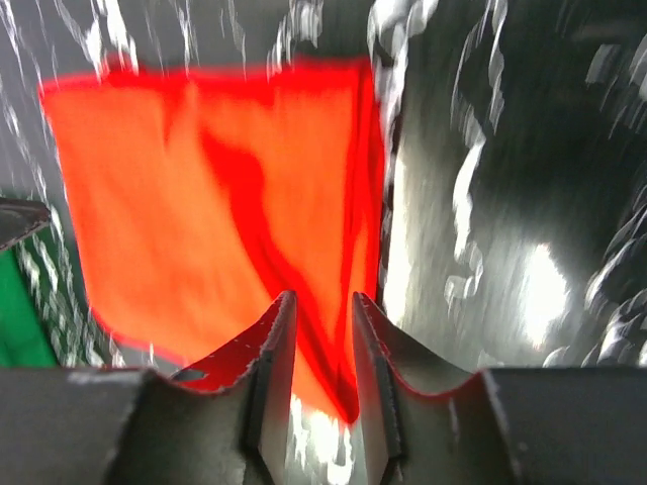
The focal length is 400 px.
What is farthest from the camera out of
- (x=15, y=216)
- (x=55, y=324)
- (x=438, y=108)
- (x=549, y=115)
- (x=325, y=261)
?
(x=55, y=324)

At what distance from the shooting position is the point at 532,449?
30mm

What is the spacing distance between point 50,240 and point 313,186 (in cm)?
37.8

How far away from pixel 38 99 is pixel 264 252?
0.274 metres

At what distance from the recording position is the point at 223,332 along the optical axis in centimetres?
26.0

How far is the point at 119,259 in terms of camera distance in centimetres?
29.7

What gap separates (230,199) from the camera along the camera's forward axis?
22.0 cm

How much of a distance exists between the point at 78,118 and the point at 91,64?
0.051 m

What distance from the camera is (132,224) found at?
0.277 meters

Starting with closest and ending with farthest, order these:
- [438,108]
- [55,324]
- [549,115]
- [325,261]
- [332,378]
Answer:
1. [549,115]
2. [438,108]
3. [325,261]
4. [332,378]
5. [55,324]

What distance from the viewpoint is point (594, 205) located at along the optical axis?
158 millimetres

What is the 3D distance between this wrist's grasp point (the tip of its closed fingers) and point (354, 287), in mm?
69

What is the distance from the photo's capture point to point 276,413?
0.089 metres

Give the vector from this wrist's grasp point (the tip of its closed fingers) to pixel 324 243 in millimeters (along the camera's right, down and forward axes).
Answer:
(0, -21, 60)

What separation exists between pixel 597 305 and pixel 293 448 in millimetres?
264

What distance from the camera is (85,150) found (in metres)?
0.273

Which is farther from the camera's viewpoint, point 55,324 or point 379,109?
point 55,324

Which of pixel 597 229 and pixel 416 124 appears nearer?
pixel 597 229

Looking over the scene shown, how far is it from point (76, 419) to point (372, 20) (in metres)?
0.189

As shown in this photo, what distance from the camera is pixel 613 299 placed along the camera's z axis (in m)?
0.168

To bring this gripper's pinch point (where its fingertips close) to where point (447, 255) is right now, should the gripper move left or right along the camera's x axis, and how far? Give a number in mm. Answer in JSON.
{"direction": "right", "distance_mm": 62}

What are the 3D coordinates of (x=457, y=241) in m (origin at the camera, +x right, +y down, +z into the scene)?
(0.064, -0.002, 0.194)

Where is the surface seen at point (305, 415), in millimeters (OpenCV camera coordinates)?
(-17, 133, 310)

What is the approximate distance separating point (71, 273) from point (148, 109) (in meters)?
0.288

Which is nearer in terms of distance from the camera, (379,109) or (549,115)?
(549,115)

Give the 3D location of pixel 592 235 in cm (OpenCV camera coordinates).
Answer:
(11.0, -0.5, 16.3)

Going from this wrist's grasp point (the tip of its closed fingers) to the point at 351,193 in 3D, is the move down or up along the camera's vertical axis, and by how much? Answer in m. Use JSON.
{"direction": "up", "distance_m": 0.045}
